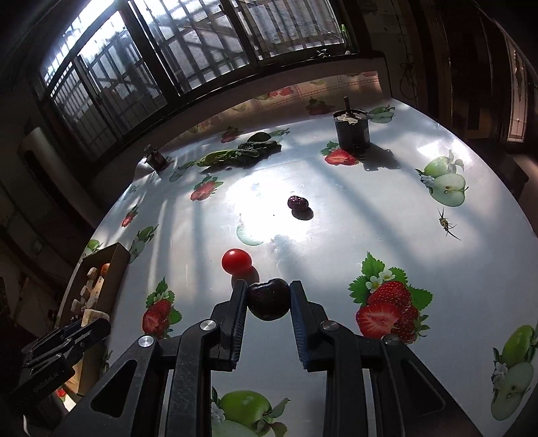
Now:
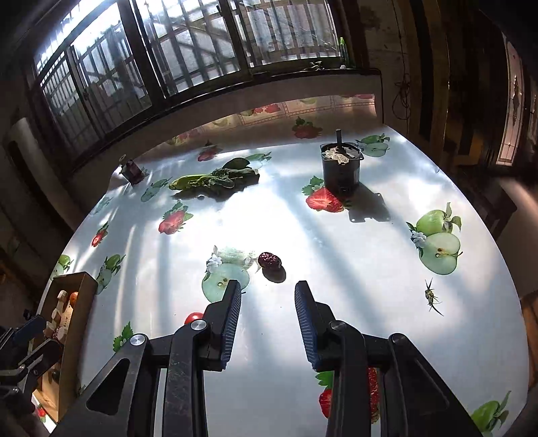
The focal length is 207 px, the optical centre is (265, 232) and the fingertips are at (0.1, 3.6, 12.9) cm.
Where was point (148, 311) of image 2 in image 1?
[184, 264]
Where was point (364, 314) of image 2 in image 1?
[387, 238]
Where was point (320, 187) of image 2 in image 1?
[336, 148]
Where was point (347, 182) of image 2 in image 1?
[359, 141]
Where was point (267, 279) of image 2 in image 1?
[297, 218]
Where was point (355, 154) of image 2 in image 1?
[363, 116]
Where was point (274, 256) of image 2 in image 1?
[302, 198]
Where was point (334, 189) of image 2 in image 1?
[348, 148]
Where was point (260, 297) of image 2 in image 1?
[291, 233]
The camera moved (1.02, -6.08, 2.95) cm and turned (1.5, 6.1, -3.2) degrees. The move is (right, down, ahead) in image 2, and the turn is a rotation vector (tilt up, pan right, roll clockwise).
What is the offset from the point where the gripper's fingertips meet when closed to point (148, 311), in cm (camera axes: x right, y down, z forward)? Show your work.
In image 1: (184, 264)
Lens distortion: too large to triangulate
Estimated depth ~ 22.9 cm
Right of the camera ~ -15.6 cm
Down from the camera ~ 10.5 cm
From the fingertips = (right, down, depth) - fingertips = (-15.6, 10.5, 22.9) - (0.1, 3.6, 12.9) = (-15.7, 6.9, 10.0) cm
Is that point where the fingertips would close? no
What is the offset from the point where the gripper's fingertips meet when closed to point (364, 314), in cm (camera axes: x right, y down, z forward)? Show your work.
In image 1: (387, 238)
Lens distortion: too large to triangulate
Estimated depth ~ 17.1 cm
Right of the camera ~ 9.5 cm
Down from the camera ~ 7.9 cm
From the fingertips = (right, down, depth) - fingertips = (9.5, 7.9, 17.1) - (0.1, 3.6, 12.9) = (9.4, 4.3, 4.2) cm
Is that point where the fingertips would close? no
